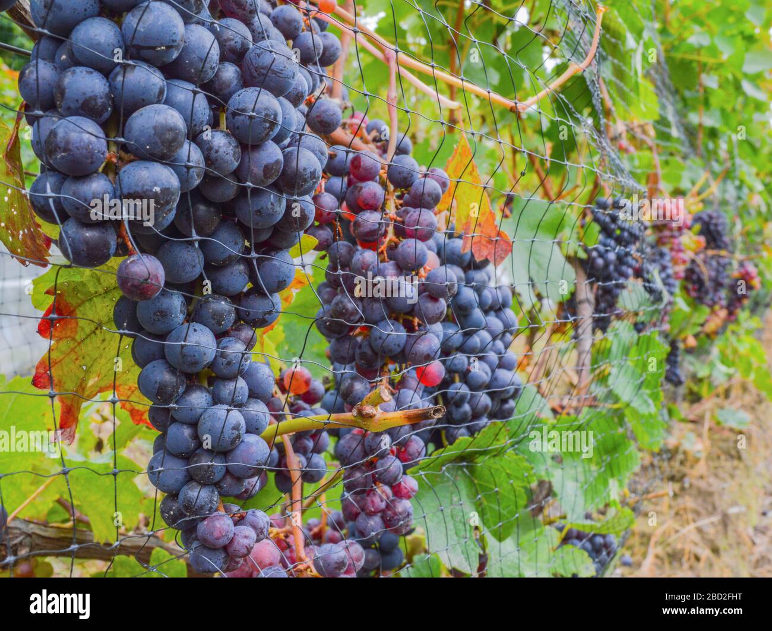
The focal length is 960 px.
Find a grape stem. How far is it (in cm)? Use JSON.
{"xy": [353, 421], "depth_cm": 34.7}
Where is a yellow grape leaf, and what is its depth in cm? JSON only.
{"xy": [472, 207], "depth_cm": 43.5}
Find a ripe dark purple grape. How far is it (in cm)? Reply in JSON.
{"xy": [141, 277], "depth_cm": 29.6}
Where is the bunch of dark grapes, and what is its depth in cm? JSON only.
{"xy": [475, 346], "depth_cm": 43.4}
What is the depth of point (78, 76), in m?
0.283
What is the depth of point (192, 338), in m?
0.314
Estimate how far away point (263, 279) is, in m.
0.336
